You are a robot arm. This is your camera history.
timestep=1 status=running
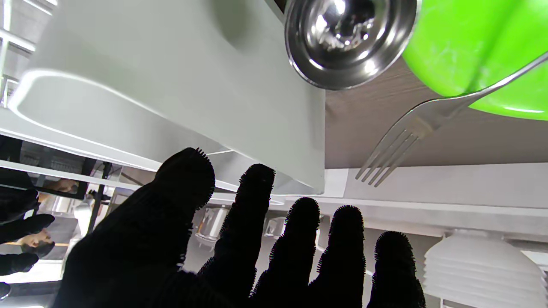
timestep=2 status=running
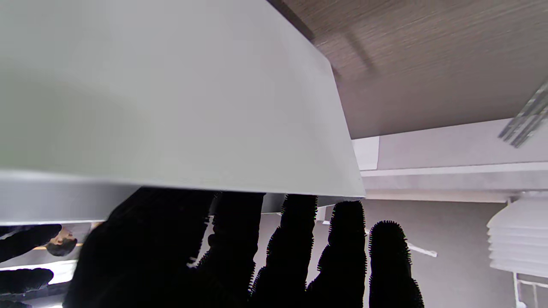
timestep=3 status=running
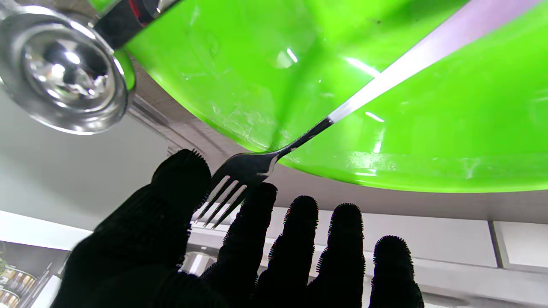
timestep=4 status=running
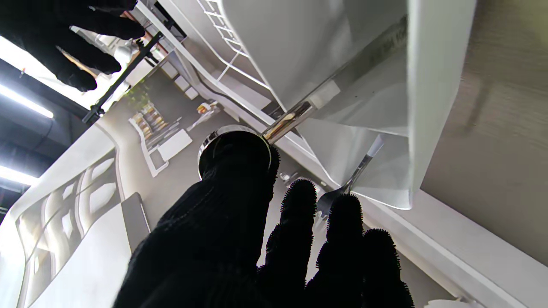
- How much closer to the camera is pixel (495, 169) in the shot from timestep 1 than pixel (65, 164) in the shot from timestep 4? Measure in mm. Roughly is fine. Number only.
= 583
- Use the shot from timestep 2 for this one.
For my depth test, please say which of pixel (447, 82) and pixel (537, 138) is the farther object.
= pixel (537, 138)
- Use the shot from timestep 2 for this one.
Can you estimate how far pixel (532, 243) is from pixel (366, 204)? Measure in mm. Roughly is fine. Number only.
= 173
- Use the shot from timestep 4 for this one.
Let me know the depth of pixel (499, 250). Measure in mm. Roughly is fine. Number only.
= 299
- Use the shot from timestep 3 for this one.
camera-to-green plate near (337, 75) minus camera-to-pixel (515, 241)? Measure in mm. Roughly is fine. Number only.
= -153
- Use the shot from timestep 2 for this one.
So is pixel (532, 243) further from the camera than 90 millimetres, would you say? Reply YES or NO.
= YES.
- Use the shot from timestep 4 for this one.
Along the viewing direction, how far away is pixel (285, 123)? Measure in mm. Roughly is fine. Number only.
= 111
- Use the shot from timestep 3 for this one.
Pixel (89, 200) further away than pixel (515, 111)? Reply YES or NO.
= YES.
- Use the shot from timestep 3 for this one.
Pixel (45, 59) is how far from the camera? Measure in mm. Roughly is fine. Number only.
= 60
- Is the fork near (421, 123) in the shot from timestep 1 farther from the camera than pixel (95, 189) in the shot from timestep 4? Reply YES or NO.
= NO.
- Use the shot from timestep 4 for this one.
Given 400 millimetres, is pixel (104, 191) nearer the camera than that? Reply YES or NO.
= NO.
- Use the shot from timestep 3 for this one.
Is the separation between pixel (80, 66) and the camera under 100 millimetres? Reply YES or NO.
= YES.
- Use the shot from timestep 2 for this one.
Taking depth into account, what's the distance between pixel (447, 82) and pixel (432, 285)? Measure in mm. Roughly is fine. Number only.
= 229
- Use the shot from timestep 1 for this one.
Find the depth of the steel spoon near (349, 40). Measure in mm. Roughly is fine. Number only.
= 63
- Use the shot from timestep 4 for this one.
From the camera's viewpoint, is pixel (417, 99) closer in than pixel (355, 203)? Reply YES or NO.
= YES.
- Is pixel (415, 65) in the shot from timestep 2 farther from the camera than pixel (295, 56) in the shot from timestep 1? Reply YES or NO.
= YES.
